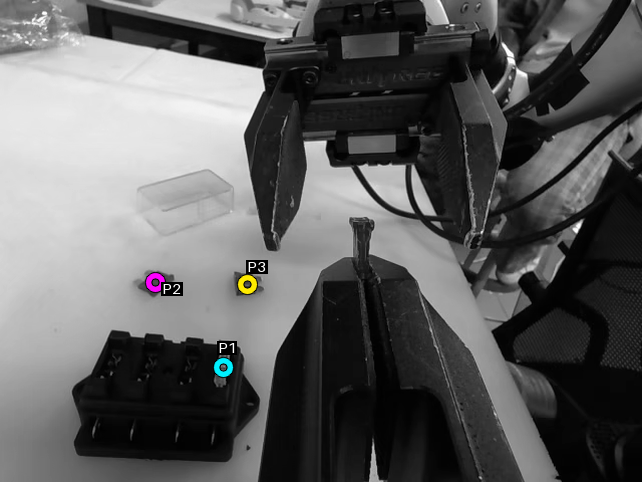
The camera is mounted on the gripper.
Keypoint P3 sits 251 mm from the camera.
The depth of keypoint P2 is 239 mm.
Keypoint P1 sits 169 mm from the camera.
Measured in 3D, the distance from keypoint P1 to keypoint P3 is 86 mm.
